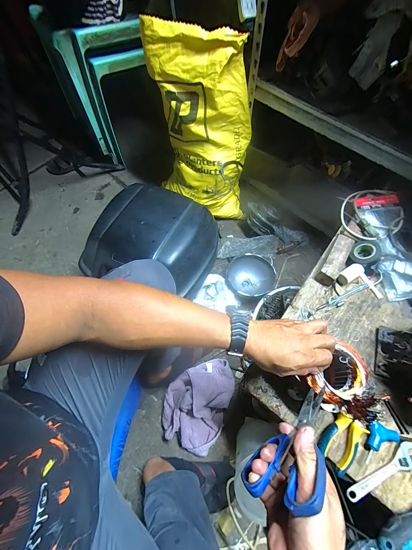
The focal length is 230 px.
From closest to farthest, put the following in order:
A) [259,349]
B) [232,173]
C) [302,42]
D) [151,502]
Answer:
[259,349]
[151,502]
[302,42]
[232,173]

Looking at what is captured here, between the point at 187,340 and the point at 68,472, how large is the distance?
0.709ft

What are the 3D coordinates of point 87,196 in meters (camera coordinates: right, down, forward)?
(-0.578, -0.380, 1.101)

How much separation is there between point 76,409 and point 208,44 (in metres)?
0.86

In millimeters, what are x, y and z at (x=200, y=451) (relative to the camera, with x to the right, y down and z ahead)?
(-15, 505, 647)

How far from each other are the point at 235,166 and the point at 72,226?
0.77 metres

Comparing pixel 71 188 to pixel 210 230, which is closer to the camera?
pixel 210 230

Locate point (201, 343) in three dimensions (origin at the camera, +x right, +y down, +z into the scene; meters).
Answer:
(-0.007, 0.097, 0.323)

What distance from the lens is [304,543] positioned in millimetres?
203

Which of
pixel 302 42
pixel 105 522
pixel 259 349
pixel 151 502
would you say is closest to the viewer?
pixel 259 349

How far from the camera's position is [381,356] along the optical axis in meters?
0.46

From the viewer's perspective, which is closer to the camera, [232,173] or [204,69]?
[204,69]

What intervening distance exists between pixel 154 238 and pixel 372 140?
0.64 m

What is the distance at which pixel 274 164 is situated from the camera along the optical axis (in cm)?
91.3

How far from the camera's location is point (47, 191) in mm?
1167

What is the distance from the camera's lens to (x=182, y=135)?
76.4cm

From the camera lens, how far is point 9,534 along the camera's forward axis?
0.603 ft

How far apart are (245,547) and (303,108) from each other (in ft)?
3.95

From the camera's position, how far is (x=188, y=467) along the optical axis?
1.943ft

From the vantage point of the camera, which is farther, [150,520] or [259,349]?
[150,520]

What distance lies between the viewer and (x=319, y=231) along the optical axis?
990mm

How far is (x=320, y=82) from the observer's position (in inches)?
24.32
